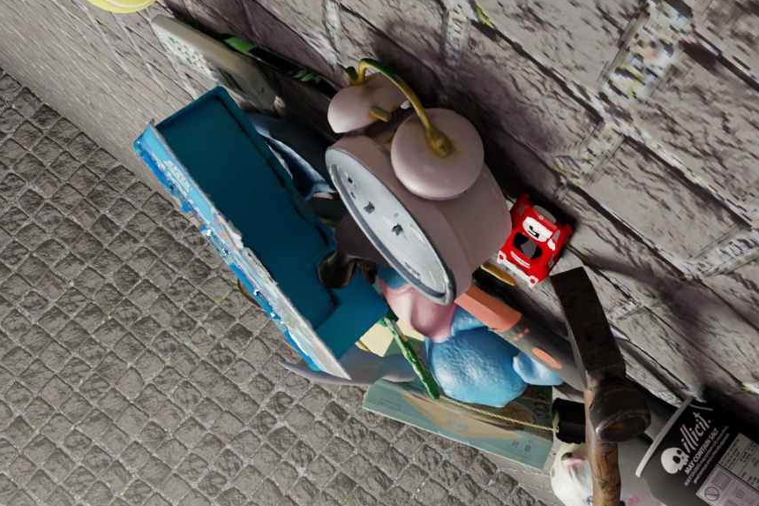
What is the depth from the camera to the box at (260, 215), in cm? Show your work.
Edge pixels: (149, 125), (352, 376)
Physical span across the view ≈ 26.3 cm
Span in the image = √((352 − 149)² + (376 − 125)²) = 323 px
Focal length ≈ 810 px
Depth = focal length × physical span / span in the image = 810 × 26.3 / 323 = 66.0 cm
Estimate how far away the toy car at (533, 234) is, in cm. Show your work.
Edge pixels: (549, 213), (508, 272)
Physical span across the view ≈ 4.6 cm
Span in the image = √((549 − 508)² + (272 − 213)²) = 72 px
Depth = focal length × physical span / span in the image = 810 × 4.6 / 72 = 51.7 cm
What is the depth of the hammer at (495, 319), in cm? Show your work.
Edge pixels: (327, 255), (670, 416)
Physical span across the view ≈ 29.2 cm
Span in the image = √((670 − 327)² + (416 − 255)²) = 379 px
Depth = focal length × physical span / span in the image = 810 × 29.2 / 379 = 62.4 cm
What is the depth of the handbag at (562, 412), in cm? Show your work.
Edge pixels: (440, 397), (584, 425)
Physical span across the view ≈ 14.5 cm
Span in the image = √((584 − 440)² + (425 − 397)²) = 147 px
Depth = focal length × physical span / span in the image = 810 × 14.5 / 147 = 79.9 cm
